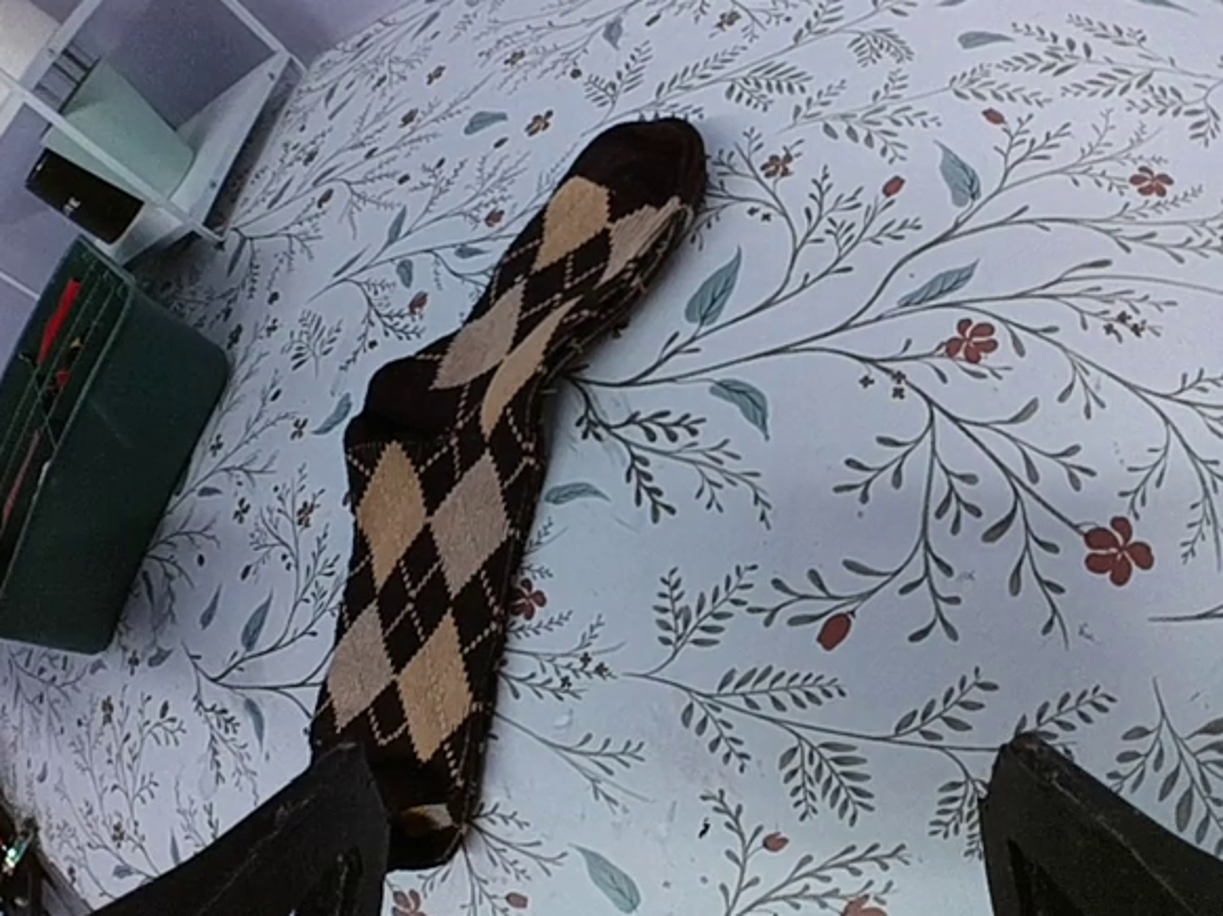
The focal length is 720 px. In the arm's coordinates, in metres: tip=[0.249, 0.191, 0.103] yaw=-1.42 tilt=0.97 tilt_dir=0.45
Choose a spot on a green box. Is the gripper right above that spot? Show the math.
Green box: at (106, 417)
Going straight down, the gripper lands at: (828, 769)
Offset right in the image ≈ -0.345 m
Offset up in the image ≈ 0.150 m
Image right, in the arm's axes = (cos(yaw), sin(yaw)) = (cos(-1.42), sin(-1.42)) = (0.150, -0.989)
Image up, in the arm's axes = (-sin(yaw), cos(yaw)) = (0.989, 0.150)
Move = offset right × image right + offset up × image up = -0.345 × (0.150, -0.989) + 0.150 × (0.989, 0.150) = (0.097, 0.364) m
New position = tip + move = (0.249, 0.191) + (0.097, 0.364) = (0.346, 0.555) m
Length of the move = √(0.097² + 0.364²) = 0.377 m
Lined up (within 0.02 m)? 0.377 ≥ 0.02, so no
